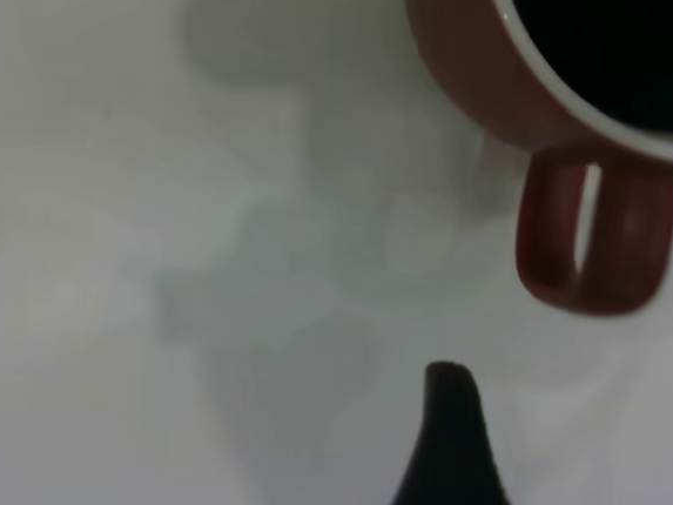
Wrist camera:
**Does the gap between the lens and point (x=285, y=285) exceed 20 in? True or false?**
false

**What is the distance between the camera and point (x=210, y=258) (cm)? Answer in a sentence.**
The z-distance from the camera to point (x=210, y=258) is 22.9 cm.

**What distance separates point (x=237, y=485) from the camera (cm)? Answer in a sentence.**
Seen from the camera, point (x=237, y=485) lies at a depth of 24.8 cm.

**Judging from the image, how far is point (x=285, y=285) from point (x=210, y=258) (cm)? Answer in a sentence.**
Between point (x=285, y=285) and point (x=210, y=258), the distance is 2.5 cm.

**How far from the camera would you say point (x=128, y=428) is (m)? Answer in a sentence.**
In camera coordinates, point (x=128, y=428) has a depth of 0.244 m.

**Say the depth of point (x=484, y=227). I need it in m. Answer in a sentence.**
Point (x=484, y=227) has a depth from the camera of 0.224 m.

